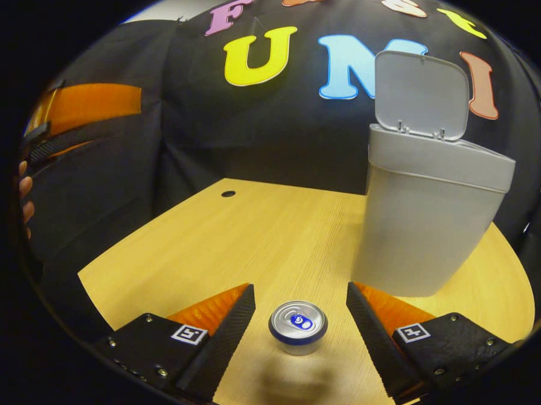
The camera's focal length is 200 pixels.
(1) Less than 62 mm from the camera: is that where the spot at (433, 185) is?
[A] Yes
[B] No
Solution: B
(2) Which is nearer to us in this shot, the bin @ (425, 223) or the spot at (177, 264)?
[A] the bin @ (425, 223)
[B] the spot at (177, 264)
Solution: A
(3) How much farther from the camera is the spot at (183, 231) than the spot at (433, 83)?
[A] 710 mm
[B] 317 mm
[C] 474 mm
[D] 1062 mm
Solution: B
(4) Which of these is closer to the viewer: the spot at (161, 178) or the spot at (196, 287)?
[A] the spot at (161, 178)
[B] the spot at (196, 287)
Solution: B
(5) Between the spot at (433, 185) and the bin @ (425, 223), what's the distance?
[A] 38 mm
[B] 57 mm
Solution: B
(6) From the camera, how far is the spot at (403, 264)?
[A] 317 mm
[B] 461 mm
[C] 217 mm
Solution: C
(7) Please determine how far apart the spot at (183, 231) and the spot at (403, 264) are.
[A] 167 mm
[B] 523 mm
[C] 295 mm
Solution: B
